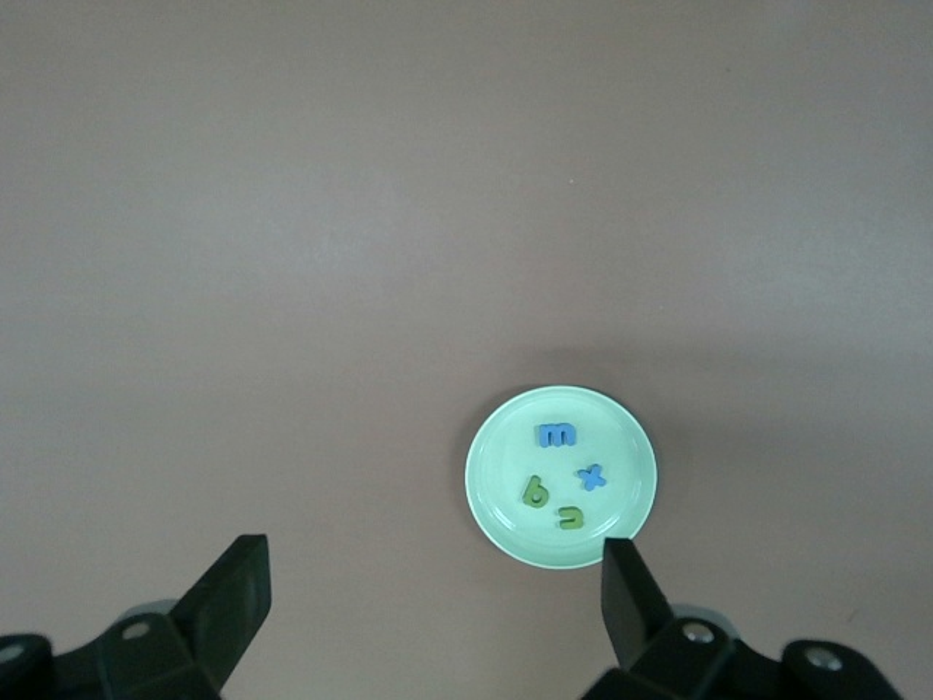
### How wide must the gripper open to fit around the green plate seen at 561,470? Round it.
around 20cm

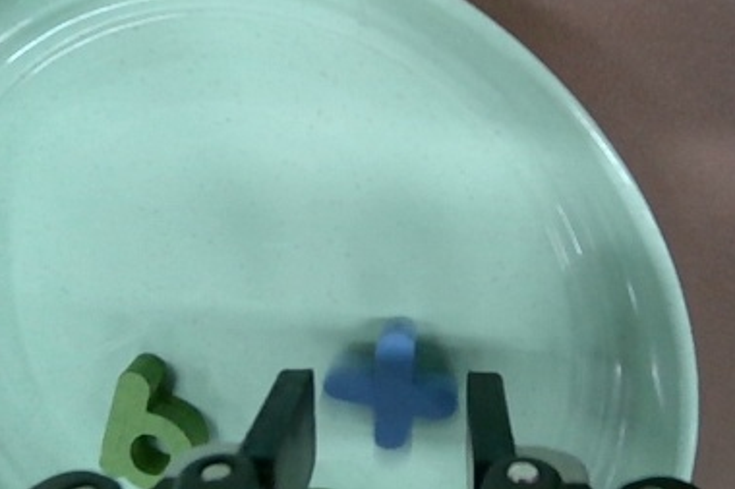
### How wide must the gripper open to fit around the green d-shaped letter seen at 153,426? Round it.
around 2cm

